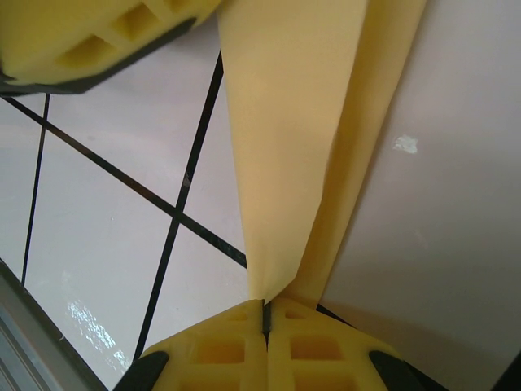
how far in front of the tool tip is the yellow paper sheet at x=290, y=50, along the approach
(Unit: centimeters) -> 2.2 cm.
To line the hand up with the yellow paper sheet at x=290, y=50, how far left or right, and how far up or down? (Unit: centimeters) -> Adjust 0.5 cm right and 7.0 cm up.
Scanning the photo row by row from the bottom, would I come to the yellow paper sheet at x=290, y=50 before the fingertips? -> No.
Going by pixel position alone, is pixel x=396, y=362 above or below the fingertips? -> In the camera image, pixel x=396, y=362 is below the fingertips.
